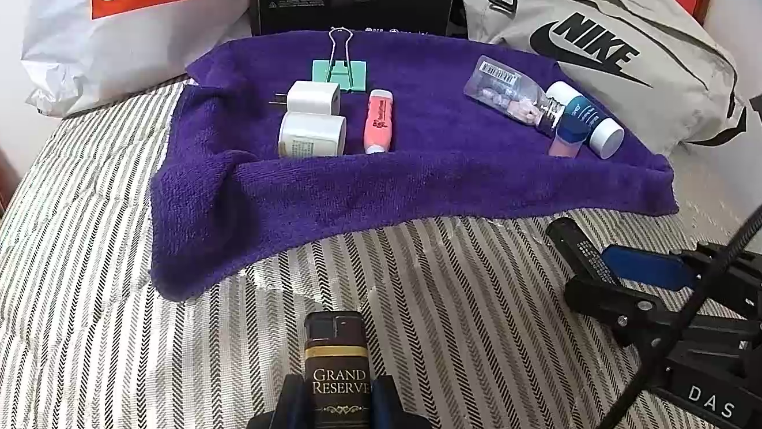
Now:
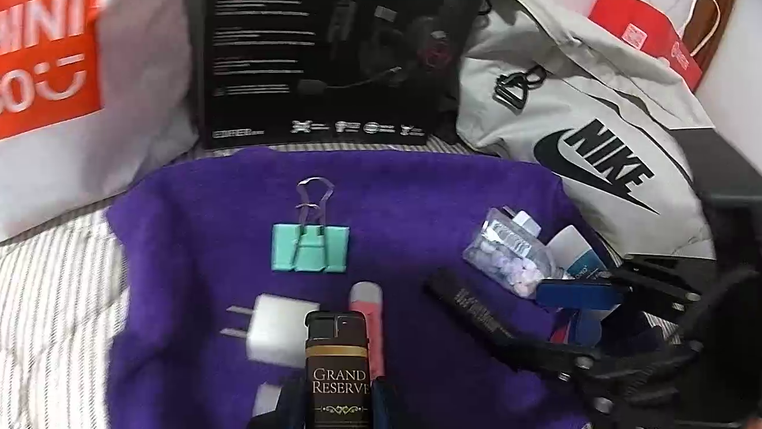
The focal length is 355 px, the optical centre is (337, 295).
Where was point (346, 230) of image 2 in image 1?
[365, 63]
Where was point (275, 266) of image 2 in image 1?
hidden
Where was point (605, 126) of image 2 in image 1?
[586, 17]
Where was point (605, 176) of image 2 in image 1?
[595, 57]
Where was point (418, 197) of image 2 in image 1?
[429, 65]
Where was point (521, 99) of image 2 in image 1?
[512, 4]
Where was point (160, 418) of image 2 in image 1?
[212, 118]
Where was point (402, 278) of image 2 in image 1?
[412, 100]
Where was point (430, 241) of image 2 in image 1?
[438, 87]
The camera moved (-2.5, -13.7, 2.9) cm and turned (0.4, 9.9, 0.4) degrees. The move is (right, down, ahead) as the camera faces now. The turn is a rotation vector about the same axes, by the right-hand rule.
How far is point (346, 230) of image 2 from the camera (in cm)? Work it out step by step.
In image 1: (365, 63)
Lens distortion: too large to triangulate
Depth by eye: about 19.7 cm
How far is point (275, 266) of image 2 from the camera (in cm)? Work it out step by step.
In image 1: hidden, so can't triangulate
Depth by eye: about 19.7 cm
